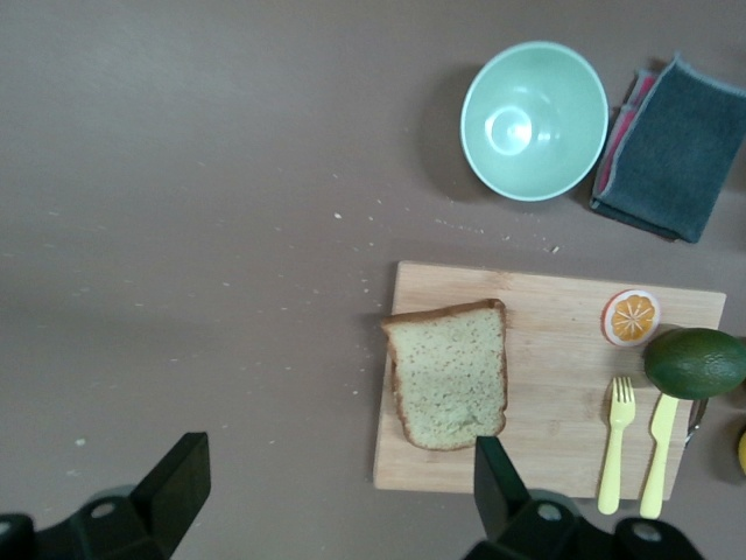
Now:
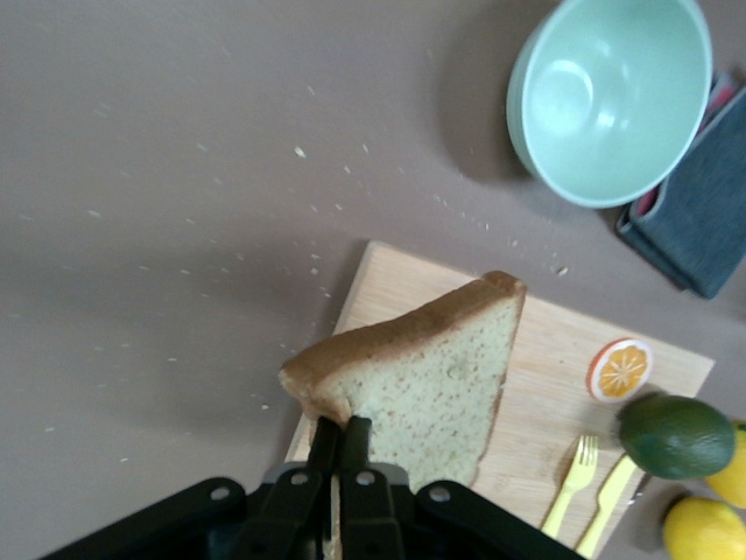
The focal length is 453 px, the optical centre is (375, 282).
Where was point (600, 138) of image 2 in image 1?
[545, 149]
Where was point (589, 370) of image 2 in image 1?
[601, 322]
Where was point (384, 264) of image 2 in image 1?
[411, 275]
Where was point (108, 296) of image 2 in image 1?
[243, 333]
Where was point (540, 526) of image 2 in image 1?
[602, 463]
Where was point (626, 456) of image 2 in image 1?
[665, 391]
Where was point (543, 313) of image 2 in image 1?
[545, 284]
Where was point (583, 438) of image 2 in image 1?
[616, 379]
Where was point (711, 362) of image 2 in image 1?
[722, 295]
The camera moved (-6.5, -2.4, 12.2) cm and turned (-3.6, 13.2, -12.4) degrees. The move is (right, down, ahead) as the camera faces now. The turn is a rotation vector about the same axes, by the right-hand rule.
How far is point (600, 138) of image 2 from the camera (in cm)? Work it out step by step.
Same point in image 1: (545, 149)
Lens distortion: small
Without the rotation = (545, 149) rotated by (3.6, -13.2, 12.4) degrees = (462, 154)
Parallax in x = 462 - 600 = -138 px
Pixels from centre = 462 - 375 = 87 px
Depth = (focal length * move right - pixels from centre * move ahead) / parallax = (453 * (-6.5) - 87 * 12.2) / (-138) = (-2944.5 - 1061.4) / (-138) = -4005.9 / (-138) = 29.0 cm
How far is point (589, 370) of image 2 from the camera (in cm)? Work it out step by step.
Same point in image 1: (601, 322)
Lens distortion: small
Without the rotation = (601, 322) rotated by (3.6, -13.2, 12.4) degrees = (473, 324)
Parallax in x = 473 - 589 = -116 px
Pixels from centre = 473 - 375 = 98 px
Depth = (focal length * move right - pixels from centre * move ahead) / parallax = (453 * (-6.5) - 98 * 12.2) / (-116) = (-2944.5 - 1195.6) / (-116) = -4140.1 / (-116) = 35.7 cm
